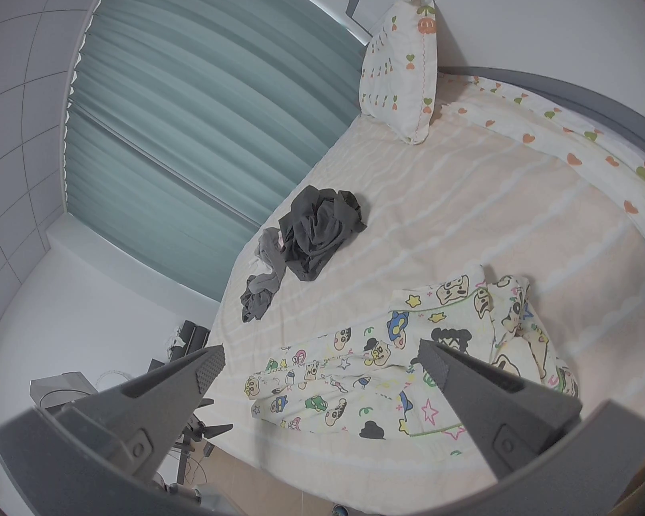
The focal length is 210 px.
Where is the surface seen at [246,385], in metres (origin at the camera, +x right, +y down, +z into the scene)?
(-0.183, 0.312, 0.444)

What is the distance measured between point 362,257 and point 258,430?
0.500 meters

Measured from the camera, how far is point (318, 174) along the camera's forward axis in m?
1.093

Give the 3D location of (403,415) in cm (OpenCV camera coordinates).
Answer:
(9.5, 18.4, 20.0)

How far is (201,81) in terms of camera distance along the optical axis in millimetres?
1012

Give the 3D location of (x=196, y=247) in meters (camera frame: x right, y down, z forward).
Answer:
(-1.412, -0.109, 2.084)

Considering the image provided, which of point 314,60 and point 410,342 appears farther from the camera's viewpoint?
point 314,60

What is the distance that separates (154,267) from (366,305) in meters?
3.069

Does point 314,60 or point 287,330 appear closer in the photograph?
point 287,330

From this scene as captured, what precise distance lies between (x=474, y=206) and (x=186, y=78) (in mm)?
1828

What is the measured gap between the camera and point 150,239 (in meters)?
1.991

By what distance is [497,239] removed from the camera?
9.09 inches

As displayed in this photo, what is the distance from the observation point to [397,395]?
0.217 m

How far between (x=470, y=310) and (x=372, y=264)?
8.92 inches

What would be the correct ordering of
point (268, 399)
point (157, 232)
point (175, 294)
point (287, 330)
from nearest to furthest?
point (268, 399) < point (287, 330) < point (157, 232) < point (175, 294)

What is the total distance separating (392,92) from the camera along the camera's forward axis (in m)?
0.481

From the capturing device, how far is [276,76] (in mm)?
1059

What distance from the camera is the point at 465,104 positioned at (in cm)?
36.6

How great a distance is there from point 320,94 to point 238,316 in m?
1.510

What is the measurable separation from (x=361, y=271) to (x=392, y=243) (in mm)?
89

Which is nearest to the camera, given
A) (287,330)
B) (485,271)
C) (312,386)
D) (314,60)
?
(485,271)

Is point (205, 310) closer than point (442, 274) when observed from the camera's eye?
No

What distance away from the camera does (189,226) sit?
1.877 m
